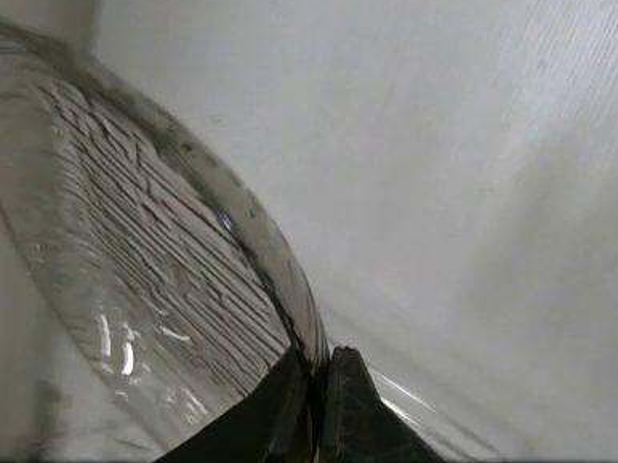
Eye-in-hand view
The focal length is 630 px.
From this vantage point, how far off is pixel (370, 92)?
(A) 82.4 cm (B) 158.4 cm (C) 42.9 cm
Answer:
(C)
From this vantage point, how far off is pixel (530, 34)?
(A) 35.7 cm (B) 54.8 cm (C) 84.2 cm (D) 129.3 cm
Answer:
(A)
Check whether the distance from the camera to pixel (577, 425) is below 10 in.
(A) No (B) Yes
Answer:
(A)
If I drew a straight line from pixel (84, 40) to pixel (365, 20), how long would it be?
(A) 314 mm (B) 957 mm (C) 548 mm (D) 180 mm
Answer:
(A)
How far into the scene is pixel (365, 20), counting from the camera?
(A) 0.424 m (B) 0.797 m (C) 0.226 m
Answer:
(A)
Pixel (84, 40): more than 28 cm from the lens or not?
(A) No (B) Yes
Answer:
(B)
